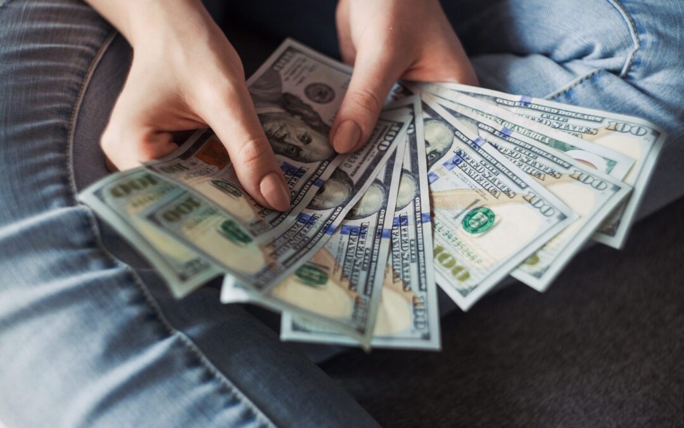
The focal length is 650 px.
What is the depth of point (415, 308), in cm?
29.8
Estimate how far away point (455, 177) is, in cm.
35.1
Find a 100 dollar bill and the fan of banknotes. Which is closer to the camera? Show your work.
100 dollar bill: at (291, 242), depth: about 31.4 cm
Fan of banknotes: at (383, 203), depth: about 34.7 cm
Depths: 31.4 < 34.7
Answer: 100 dollar bill
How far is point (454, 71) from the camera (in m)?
0.380
